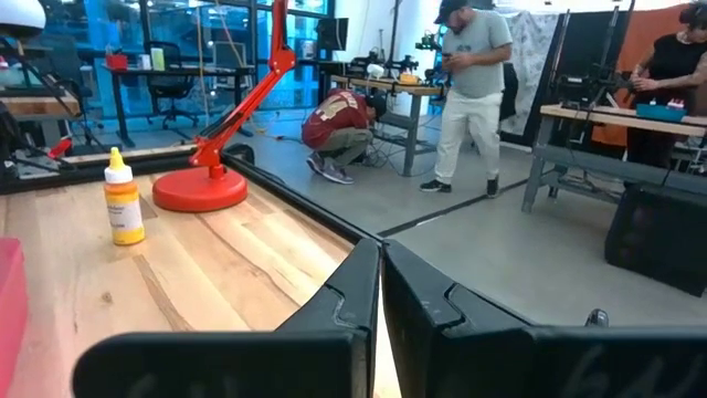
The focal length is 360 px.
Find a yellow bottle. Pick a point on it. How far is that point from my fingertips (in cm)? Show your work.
Where the fingertips would meet: pixel (386, 261), depth ≈ 10.9 cm
Yellow bottle: pixel (122, 187), depth ≈ 42.4 cm
Forward = object depth - fingertip depth = 42.4 - 10.9 = 31.5 cm
Right of the fingertips ≈ -28.3 cm
Down from the fingertips ≈ -3.4 cm
Distance = √(forward² + right² + down²) = √(31.5² + (-28.3)² + (-3.4)²) = 42.5 cm
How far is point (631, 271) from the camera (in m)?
1.916
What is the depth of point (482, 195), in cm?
278.3
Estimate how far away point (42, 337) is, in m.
0.303
